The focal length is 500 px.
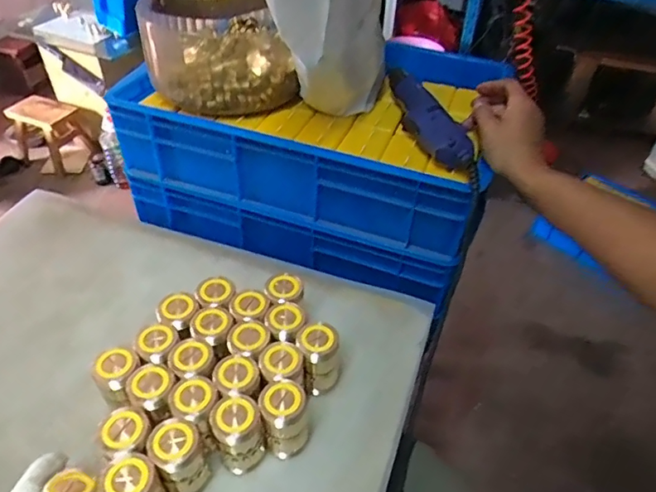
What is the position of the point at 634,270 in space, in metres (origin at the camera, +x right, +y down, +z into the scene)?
(0.287, 0.023, 0.468)

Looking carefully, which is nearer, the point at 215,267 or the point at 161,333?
the point at 161,333

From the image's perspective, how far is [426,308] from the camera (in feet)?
2.01

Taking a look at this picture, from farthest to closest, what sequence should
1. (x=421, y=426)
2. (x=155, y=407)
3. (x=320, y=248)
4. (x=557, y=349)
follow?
1. (x=557, y=349)
2. (x=421, y=426)
3. (x=320, y=248)
4. (x=155, y=407)

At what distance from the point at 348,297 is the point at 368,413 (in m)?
0.16

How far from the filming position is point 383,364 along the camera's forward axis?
0.56 m

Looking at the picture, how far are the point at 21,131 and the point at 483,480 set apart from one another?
219.7cm

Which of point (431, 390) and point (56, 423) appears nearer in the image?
point (56, 423)

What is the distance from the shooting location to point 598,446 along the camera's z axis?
4.454 feet

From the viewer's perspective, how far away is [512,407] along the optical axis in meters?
1.41

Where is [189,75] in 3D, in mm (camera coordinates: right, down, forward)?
(-168, -206, 604)

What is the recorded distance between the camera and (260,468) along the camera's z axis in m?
0.47

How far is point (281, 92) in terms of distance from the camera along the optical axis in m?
0.65

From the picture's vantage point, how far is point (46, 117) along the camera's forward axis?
2.05 metres

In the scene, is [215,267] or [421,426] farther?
[421,426]

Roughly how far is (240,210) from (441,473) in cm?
41.6

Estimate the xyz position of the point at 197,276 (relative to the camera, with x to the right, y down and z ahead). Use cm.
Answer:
(-16.6, 3.8, 63.5)

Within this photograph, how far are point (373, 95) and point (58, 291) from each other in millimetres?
476

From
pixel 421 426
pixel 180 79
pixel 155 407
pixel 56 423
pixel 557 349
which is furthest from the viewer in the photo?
pixel 557 349

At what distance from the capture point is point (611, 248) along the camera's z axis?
482 mm

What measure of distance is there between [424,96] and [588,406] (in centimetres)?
117.6

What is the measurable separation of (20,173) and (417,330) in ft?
7.11

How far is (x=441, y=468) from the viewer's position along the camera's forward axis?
1.984 ft
